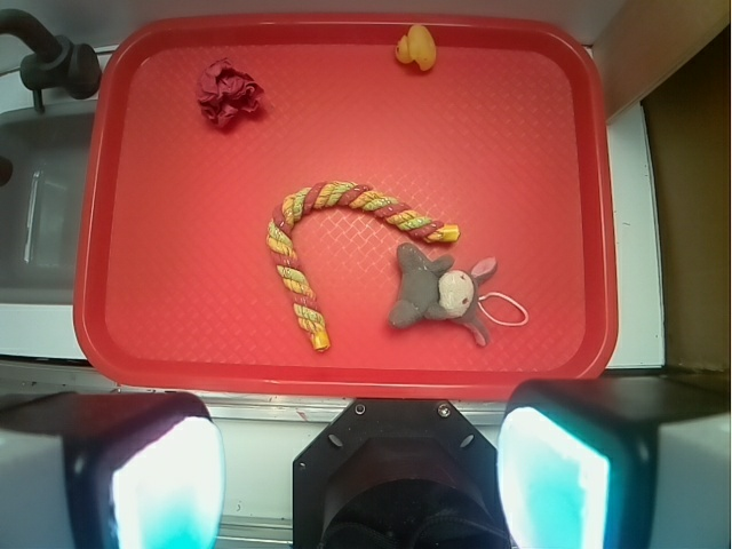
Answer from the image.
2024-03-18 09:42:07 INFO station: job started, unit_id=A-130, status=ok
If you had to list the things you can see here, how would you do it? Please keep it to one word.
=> Toys
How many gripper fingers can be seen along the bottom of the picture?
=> Two fingers
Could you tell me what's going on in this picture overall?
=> A red tray holds a few small items: a crumpled dark red wad, a small yellow rubber duck, a twisted multicoloured rope and a grey stuffed animal with a loop on its head. Two gripper fingers with glowing bluish-white faces reach in from the bottom edge. Part of a grey sink and a dark tap shows on the left.
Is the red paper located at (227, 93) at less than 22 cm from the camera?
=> no
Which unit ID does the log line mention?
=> A-130
